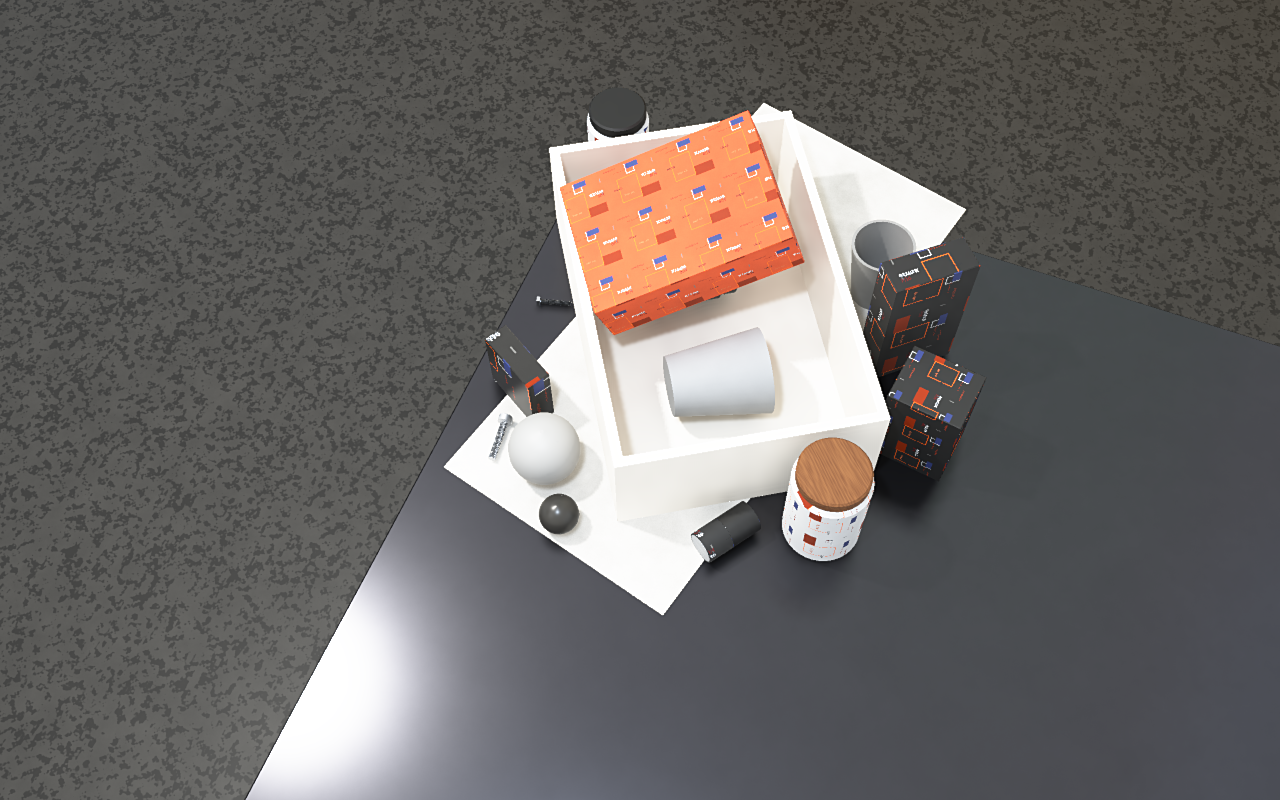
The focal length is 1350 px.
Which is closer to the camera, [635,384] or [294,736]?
[294,736]

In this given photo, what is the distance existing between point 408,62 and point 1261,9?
1685mm

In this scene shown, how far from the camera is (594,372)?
1.28 metres

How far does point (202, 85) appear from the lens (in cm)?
259.8

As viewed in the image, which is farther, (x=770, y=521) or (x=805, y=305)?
(x=805, y=305)

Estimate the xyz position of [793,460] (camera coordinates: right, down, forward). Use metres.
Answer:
(0.146, 0.058, 1.287)

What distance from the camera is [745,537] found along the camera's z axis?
1.30m

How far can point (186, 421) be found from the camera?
2.24m

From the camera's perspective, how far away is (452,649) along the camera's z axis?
50.04 inches

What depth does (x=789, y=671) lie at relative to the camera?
125.8 cm

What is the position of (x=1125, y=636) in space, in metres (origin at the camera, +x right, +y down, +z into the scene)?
(0.458, 0.223, 1.271)

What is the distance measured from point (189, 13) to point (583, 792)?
2047 millimetres

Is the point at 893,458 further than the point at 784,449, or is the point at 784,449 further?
the point at 893,458

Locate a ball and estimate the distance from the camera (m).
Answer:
(558, 514), 1.295 m

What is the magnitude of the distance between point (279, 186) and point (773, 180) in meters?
1.43

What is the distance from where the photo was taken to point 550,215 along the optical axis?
2.44 meters

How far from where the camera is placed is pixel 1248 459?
1361 millimetres

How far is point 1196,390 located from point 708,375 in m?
0.52
